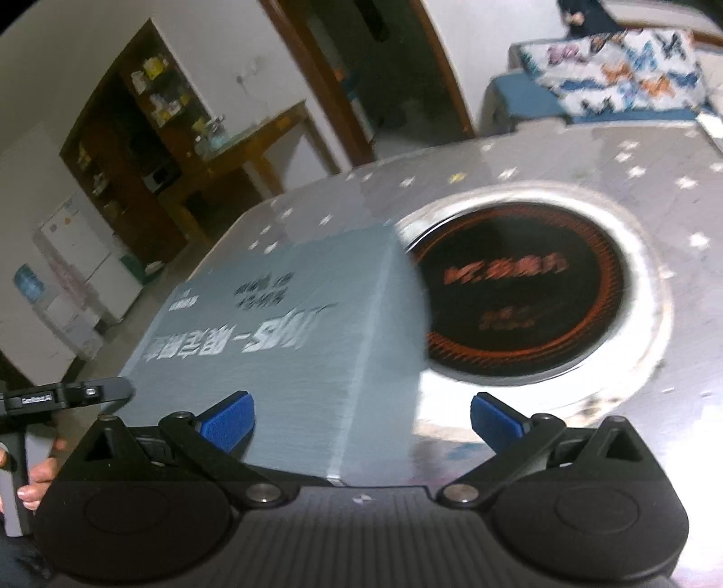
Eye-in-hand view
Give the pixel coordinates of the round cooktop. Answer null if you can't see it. (524, 294)
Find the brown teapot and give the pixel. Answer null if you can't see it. null
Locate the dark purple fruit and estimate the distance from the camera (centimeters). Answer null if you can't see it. null
